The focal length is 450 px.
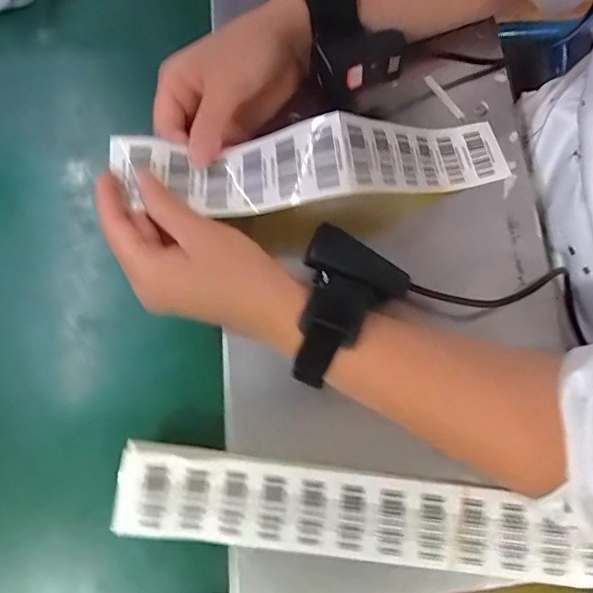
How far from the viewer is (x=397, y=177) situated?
0.309 metres

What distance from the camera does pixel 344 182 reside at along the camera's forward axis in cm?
27.7

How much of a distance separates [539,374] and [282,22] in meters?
0.273

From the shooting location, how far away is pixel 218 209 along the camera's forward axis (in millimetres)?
300

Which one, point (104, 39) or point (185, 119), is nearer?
point (185, 119)

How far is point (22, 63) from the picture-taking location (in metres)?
0.403

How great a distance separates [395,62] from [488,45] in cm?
11.8

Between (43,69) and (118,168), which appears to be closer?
(118,168)

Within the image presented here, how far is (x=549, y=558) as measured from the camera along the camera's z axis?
28.3cm

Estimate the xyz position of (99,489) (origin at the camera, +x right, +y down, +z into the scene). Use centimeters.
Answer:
(-24.3, 23.8, 55.5)

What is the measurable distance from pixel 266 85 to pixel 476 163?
0.171 meters

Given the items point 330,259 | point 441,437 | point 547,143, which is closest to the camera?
point 441,437

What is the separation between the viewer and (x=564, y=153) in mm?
391

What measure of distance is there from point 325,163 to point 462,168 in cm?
13.1

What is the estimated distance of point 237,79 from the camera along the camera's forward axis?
0.296m

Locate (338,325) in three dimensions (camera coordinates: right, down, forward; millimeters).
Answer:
(24, 17, 263)

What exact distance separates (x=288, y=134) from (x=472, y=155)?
156 millimetres

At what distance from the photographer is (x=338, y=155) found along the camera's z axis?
278 mm

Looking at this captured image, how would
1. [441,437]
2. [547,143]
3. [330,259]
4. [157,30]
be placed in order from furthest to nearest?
[157,30] → [547,143] → [330,259] → [441,437]

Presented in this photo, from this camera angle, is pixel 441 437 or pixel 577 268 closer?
pixel 441 437

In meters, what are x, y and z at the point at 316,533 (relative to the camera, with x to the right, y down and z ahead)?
(0.013, 0.151, 0.287)

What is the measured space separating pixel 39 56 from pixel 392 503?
471 mm

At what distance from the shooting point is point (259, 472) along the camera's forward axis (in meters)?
0.297
